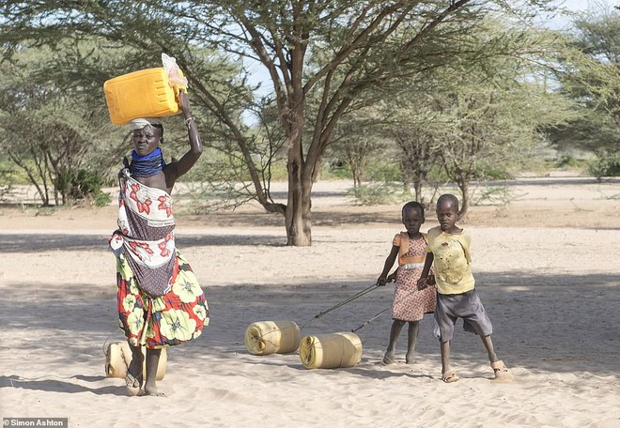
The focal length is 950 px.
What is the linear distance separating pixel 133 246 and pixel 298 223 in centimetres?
1297

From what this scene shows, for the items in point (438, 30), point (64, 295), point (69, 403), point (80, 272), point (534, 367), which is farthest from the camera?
point (438, 30)

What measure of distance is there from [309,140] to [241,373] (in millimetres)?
18587

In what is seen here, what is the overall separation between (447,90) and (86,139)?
54.9ft

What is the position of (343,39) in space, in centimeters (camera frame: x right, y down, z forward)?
(56, -295, 1608)

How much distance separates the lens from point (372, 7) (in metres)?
16.5

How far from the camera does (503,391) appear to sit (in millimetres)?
6125

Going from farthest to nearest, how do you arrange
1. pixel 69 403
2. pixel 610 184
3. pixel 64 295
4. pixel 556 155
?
pixel 556 155 > pixel 610 184 > pixel 64 295 > pixel 69 403

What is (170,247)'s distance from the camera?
5770mm

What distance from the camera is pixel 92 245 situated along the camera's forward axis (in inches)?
790

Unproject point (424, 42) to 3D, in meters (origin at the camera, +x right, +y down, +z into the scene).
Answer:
(2.06, -3.09, 17.14)

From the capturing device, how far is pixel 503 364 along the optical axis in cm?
665

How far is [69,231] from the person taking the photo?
24766mm

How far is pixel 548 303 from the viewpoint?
1041cm

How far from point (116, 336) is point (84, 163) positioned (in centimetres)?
2645

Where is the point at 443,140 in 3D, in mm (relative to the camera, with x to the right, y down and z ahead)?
(3462, -1907, 24594)

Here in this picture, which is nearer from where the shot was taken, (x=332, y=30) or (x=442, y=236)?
(x=442, y=236)

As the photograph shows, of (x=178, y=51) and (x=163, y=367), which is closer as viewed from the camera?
(x=163, y=367)

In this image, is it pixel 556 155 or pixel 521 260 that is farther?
pixel 556 155

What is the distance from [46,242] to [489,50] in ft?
34.3

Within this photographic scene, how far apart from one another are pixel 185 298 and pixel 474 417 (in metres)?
1.86

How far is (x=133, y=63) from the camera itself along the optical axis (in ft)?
57.2

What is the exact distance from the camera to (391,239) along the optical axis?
20.2 meters
